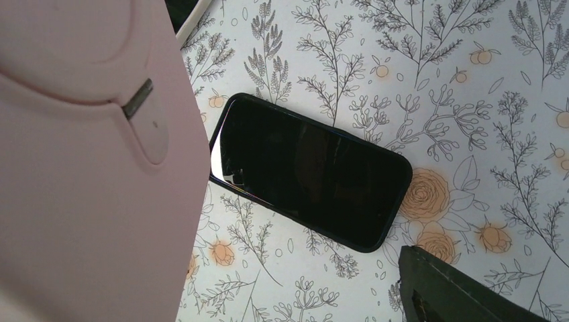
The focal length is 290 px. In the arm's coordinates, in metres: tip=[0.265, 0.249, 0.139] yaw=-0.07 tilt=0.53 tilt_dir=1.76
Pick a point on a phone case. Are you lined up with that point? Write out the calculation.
Phone case: at (364, 249)
Going straight down, the gripper lands at: (318, 219)
Offset right in the image: about 0.033 m
Offset up in the image: about -0.021 m
Image right, in the arm's axes = (cos(yaw), sin(yaw)) = (cos(-0.07), sin(-0.07)) = (0.998, -0.070)
Image up, in the arm's axes = (-sin(yaw), cos(yaw)) = (0.070, 0.998)
Move = offset right * image right + offset up * image up = 0.033 * (0.998, -0.070) + (-0.021) * (0.070, 0.998) = (0.031, -0.023) m
Target = tip + move = (0.265, 0.249) + (0.031, -0.023) = (0.296, 0.226) m
Length of the move = sqrt(0.031^2 + (-0.023)^2) = 0.039 m
Lined up (within 0.02 m)? 0.039 >= 0.02, so no
